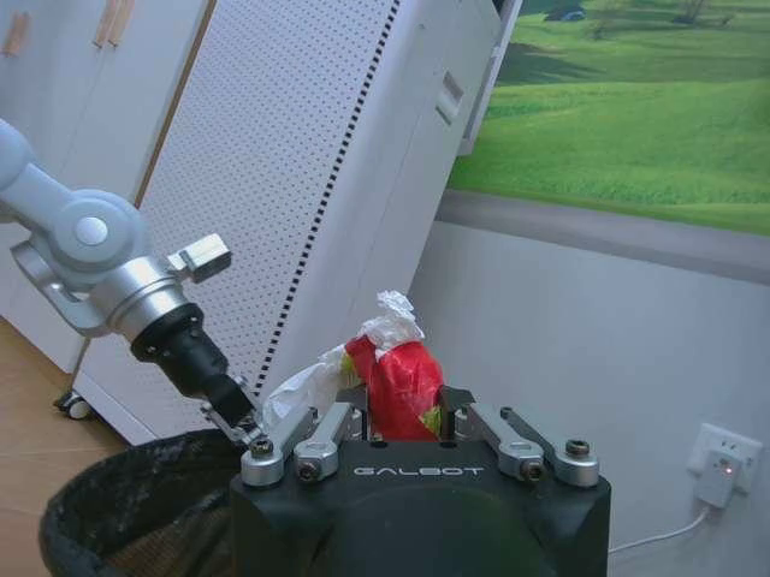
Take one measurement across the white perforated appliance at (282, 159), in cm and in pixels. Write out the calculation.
Real size ≈ 59.7 cm
Edges: (172, 119), (433, 216)
Size in pixels = √((433 − 172)² + (216 − 119)²) = 278 px
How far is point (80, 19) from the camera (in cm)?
138.6
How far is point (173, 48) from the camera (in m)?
1.053
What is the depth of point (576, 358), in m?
0.929
